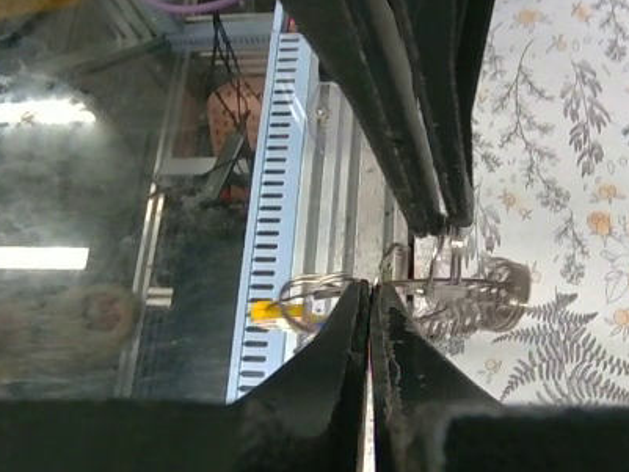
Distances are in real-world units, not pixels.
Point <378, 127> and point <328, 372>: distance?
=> Around 6.3 cm.
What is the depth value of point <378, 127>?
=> Around 13.5 cm.
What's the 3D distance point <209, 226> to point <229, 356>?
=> Around 10.8 cm.
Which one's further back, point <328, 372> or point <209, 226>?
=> Point <209, 226>.
